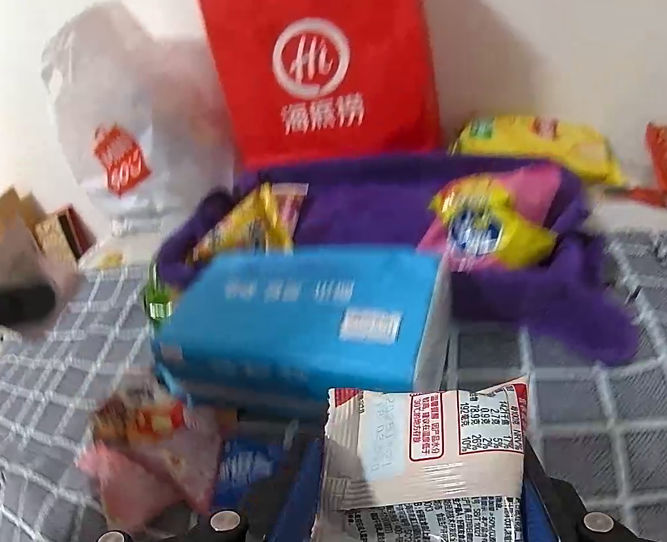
<question>Taking depth into account, what's the distance between the white printed snack packet at (424, 485) and the surface at (187, 206) (inches)? Digits only.</question>
<answer>19.3</answer>
<question>Depth-wise, which is further back, the surface at (140, 162) or the white printed snack packet at (424, 485)?</question>
<answer>surface at (140, 162)</answer>
<question>how far past the surface at (553, 522) is the surface at (197, 212), depth-wise
(Unit: inches) Digits only.</question>
<answer>12.5</answer>
<question>What is the depth value of the surface at (352, 245) (inches)? Digits only.</question>
<answer>13.2</answer>
<question>the camera and the surface at (218, 113) less than 14 inches apart? Return a boolean.</question>
<answer>false</answer>
